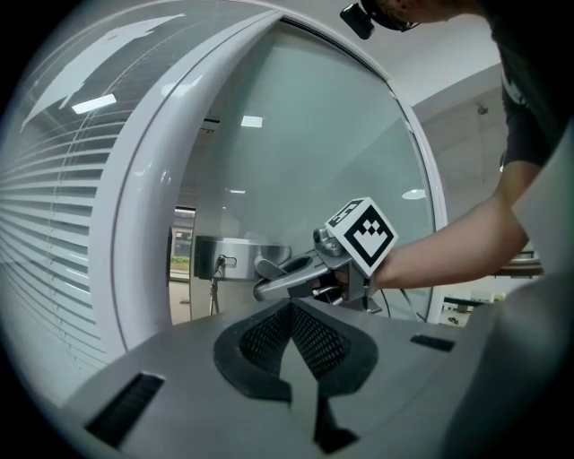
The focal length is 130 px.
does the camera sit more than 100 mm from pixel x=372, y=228 Yes.
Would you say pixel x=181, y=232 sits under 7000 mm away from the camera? Yes.
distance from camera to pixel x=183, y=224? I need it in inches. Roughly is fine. Its depth is about 123 in.
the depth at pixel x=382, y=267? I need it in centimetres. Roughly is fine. Estimated at 18 cm.
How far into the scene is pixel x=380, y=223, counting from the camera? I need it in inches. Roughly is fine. The depth is 6 in.
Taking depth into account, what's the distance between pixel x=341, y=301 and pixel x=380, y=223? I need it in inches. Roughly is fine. roughly 4 in
